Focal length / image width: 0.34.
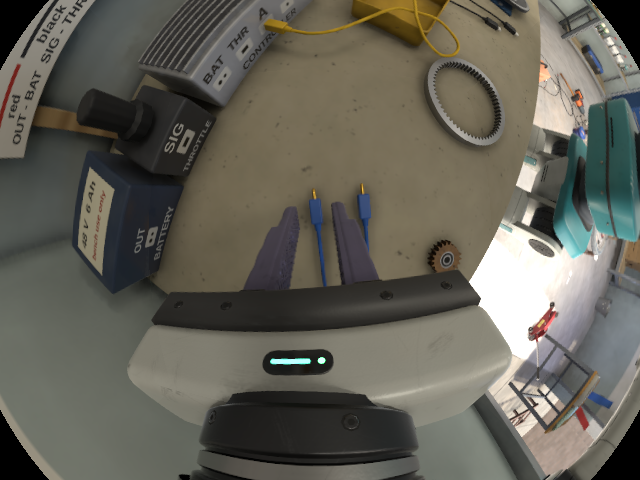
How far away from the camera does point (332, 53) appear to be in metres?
0.21

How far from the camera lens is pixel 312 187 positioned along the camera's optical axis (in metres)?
0.24

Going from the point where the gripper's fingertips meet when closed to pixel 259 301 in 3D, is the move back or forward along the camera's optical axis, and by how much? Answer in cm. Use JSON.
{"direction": "back", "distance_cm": 13.2}

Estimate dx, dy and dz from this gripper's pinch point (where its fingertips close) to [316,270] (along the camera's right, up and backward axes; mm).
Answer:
(0, -60, -55)

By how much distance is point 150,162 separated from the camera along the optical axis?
0.546 feet

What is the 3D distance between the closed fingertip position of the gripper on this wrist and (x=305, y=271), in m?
0.08

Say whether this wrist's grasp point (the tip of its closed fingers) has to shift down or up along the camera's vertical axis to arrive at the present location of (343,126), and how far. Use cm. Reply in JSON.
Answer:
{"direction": "up", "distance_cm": 10.8}

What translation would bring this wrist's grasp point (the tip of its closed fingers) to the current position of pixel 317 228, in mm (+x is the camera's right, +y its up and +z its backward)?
(2, -10, -35)

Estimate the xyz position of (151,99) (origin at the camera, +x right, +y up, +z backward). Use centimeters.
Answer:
(-18.4, 15.3, -15.2)

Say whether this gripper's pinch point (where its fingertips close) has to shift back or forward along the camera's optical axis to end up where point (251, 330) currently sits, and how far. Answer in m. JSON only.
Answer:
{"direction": "back", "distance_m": 0.142}

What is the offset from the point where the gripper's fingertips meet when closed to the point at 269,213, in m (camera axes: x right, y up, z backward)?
(-0.055, 0.008, -0.043)

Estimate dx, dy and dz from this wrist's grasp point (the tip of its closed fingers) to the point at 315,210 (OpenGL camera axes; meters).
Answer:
(0.000, 0.009, -0.028)

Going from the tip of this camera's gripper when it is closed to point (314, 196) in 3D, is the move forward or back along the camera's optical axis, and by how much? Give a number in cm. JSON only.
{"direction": "forward", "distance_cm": 3.0}

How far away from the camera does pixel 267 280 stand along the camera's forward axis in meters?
0.10

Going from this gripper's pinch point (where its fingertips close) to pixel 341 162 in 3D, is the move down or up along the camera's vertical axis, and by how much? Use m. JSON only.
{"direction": "up", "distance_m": 0.065}

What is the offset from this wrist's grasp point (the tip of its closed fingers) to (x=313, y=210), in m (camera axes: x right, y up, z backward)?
(-0.003, 0.009, -0.028)

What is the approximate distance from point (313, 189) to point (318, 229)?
0.04 metres

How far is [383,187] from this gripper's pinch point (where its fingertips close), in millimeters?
94

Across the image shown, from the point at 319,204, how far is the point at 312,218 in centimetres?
1.7
